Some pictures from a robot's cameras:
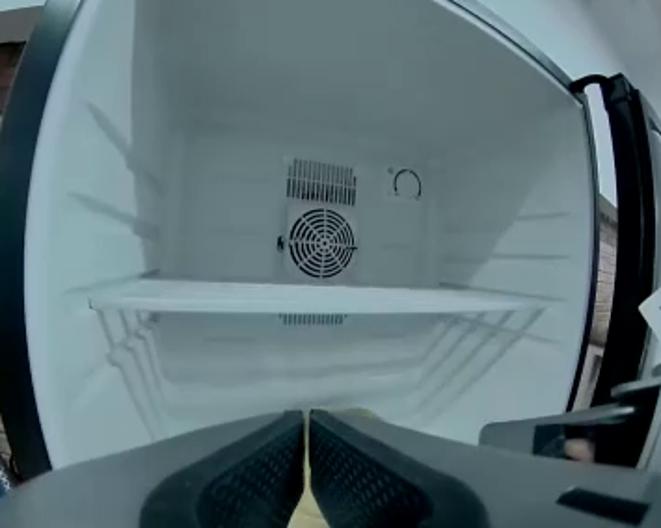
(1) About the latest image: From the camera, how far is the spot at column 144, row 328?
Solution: Looks like 8.0 inches.
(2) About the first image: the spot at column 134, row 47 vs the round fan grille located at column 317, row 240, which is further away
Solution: That's the round fan grille located at column 317, row 240.
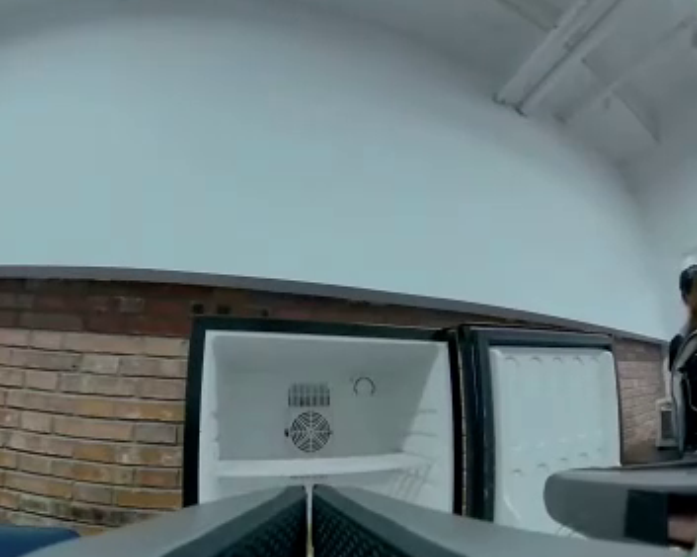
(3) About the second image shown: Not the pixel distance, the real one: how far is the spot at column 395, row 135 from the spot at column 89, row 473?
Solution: I get 60.6 inches.
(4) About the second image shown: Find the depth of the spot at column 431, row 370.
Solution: I'd estimate 19.6 inches.
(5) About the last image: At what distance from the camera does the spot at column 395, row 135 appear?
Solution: About 46.7 inches.
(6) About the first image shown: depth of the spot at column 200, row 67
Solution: 7.5 inches.
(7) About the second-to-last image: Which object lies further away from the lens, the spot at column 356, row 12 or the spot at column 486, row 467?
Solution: My answer is the spot at column 356, row 12.
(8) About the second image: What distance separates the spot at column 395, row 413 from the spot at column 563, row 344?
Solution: I get 14.1 inches.
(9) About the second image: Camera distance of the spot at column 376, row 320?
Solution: Estimated at 38.1 inches.
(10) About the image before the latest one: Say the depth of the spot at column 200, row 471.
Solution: About 2.2 inches.
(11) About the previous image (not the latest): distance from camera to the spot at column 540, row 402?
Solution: Estimated at 9.4 inches.
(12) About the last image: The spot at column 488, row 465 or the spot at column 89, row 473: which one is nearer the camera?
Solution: The spot at column 488, row 465 is closer to the camera.
